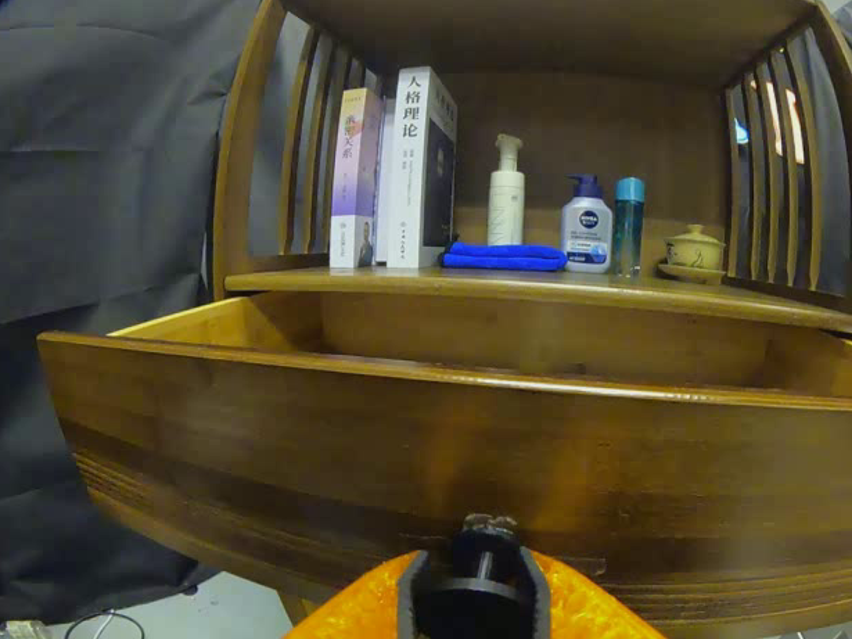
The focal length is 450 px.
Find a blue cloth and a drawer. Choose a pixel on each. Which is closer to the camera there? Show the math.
Blue cloth: pixel (466, 255), depth ≈ 48.3 cm
Drawer: pixel (718, 456), depth ≈ 12.5 cm
Compare the depths: 12.5 < 48.3
Closer: drawer
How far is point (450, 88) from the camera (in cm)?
56.8
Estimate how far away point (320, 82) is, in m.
0.404
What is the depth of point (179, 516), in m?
0.165
